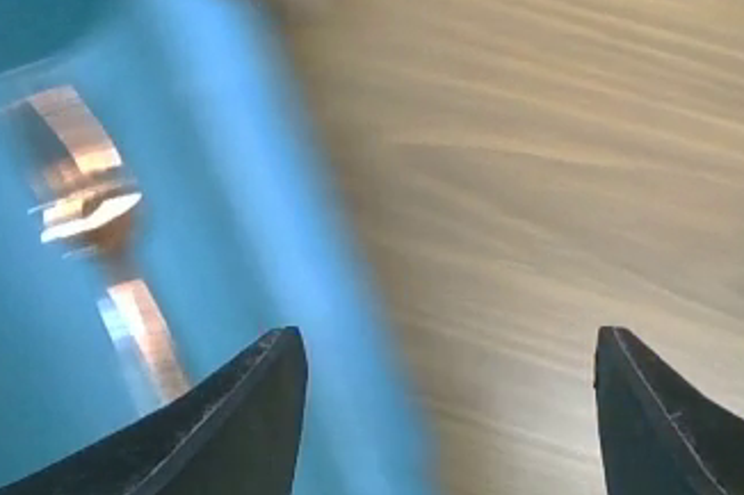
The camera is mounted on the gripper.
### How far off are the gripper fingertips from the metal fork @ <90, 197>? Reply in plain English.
The metal fork @ <90, 197> is located 8.3 inches from the end effector's fingertips.

